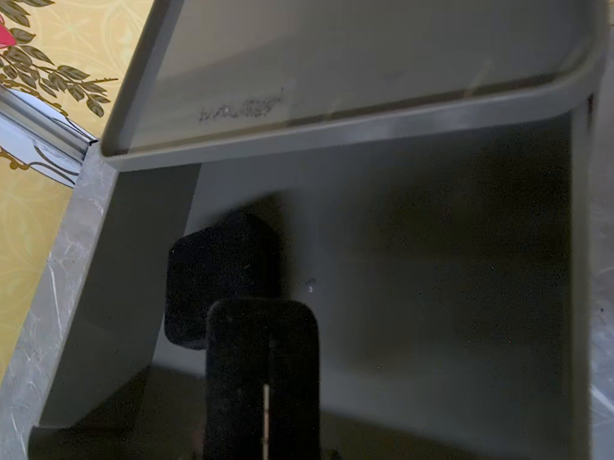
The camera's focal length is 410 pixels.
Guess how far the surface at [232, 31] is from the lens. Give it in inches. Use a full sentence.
From the lens, the surface at [232, 31] is about 7.7 inches away.

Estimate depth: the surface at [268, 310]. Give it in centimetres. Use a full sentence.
The surface at [268, 310] lies at roughly 8.9 centimetres from the camera.

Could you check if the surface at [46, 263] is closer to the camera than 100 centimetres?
yes

